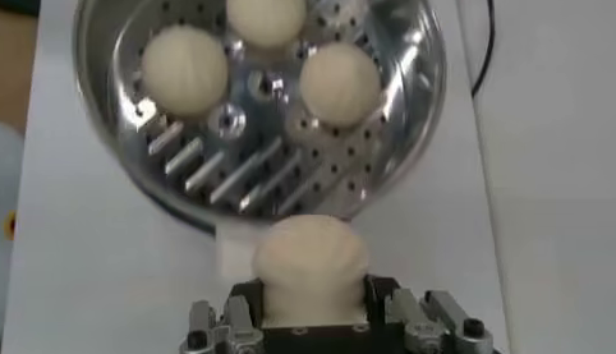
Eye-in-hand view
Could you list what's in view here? There are four pale buns, a round metal steamer with holes in it, a robot gripper, a white surface and a dark cable.
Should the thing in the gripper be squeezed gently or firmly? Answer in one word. Gently
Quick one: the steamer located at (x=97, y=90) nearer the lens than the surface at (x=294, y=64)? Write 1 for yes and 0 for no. 1
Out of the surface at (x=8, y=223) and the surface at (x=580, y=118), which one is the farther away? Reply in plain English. Farther: the surface at (x=8, y=223)
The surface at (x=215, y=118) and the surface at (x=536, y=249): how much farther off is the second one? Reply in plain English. It's 201 millimetres deeper.
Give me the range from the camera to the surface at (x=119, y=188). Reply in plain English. I'd estimate 498 millimetres.
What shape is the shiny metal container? It is round, like a wide shallow bowl or pan.
